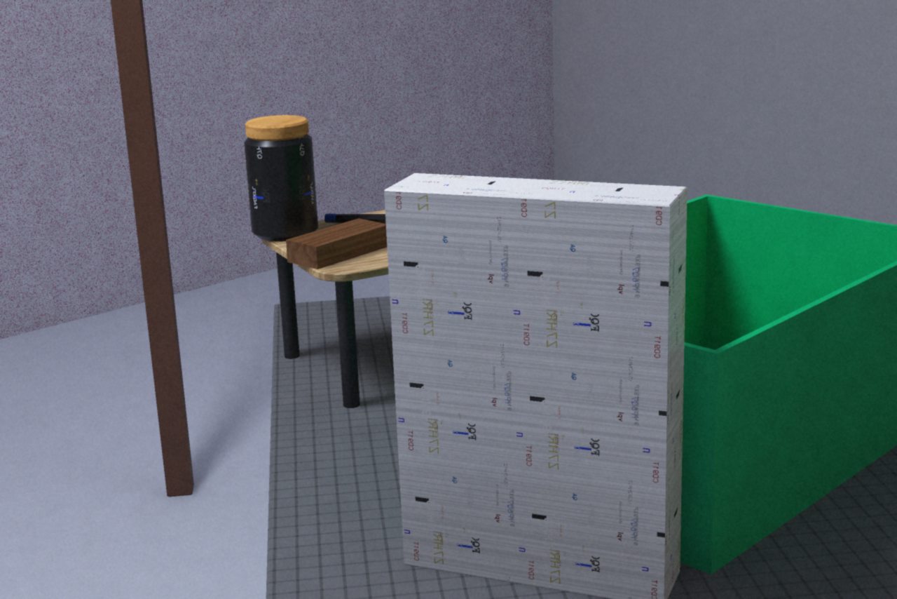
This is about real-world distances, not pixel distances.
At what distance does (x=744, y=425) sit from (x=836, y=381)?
135 mm

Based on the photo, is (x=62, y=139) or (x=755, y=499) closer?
(x=755, y=499)

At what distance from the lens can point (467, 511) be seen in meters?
0.949

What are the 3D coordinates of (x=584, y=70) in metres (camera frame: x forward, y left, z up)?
(4.882, -0.504, 0.847)

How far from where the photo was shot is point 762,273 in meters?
1.303

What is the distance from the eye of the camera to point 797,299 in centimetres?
128.3

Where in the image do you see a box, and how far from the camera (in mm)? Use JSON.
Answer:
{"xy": [539, 379], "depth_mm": 895}

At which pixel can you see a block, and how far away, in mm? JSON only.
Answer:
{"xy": [336, 243], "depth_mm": 1251}

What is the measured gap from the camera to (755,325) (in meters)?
1.324

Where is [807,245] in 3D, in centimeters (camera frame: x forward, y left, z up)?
(126.0, -34.3, 5.2)

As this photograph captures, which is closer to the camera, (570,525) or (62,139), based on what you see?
(570,525)

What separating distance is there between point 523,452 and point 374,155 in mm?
3677

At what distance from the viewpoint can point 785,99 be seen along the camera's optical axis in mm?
4241

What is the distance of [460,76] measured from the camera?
15.459 ft

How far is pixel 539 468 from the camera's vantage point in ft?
3.005

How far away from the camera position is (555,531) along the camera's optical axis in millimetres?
927

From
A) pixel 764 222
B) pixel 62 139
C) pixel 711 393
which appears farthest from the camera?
pixel 62 139

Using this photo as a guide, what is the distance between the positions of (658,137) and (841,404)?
371.4cm

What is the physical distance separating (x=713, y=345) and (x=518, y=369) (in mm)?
520
